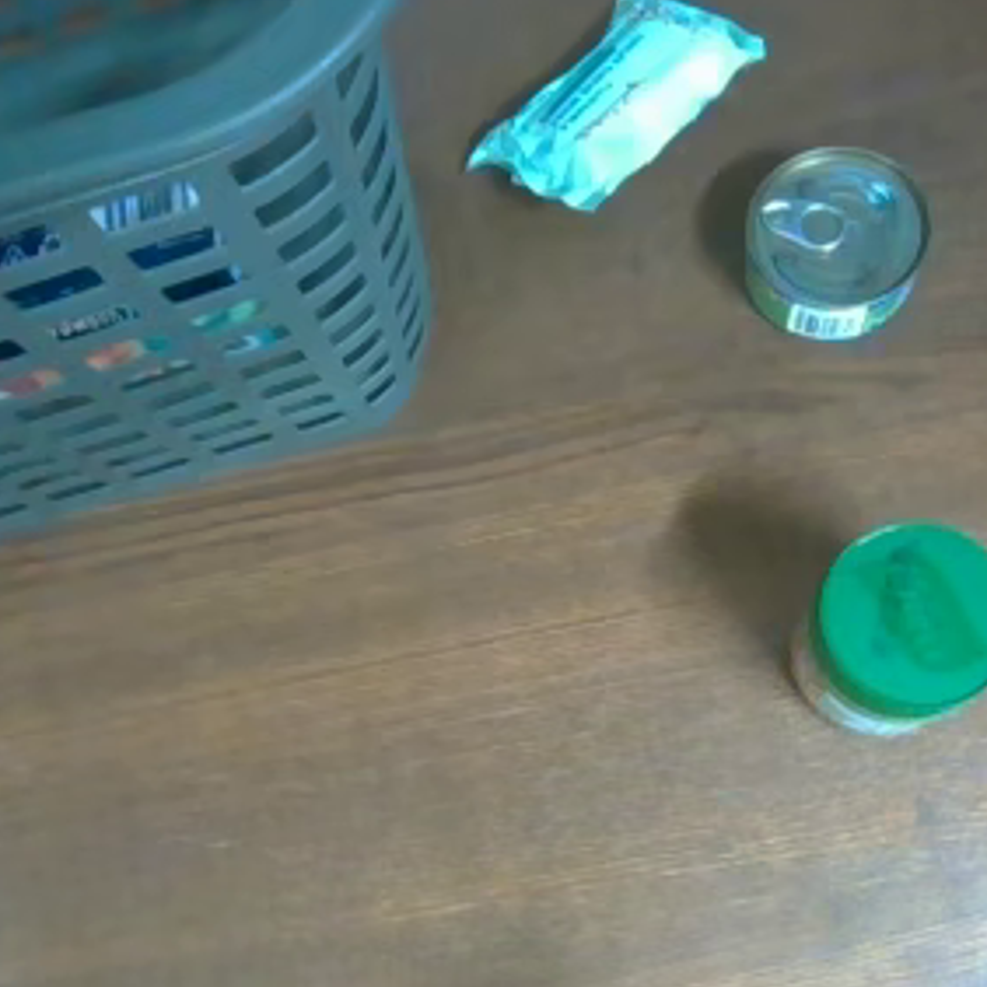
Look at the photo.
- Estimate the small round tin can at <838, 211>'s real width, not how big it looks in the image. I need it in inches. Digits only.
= 3
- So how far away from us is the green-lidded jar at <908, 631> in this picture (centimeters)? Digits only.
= 38
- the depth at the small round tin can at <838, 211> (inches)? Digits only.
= 19
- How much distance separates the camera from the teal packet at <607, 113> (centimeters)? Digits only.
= 50
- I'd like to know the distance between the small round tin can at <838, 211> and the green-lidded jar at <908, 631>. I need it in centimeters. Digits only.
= 20
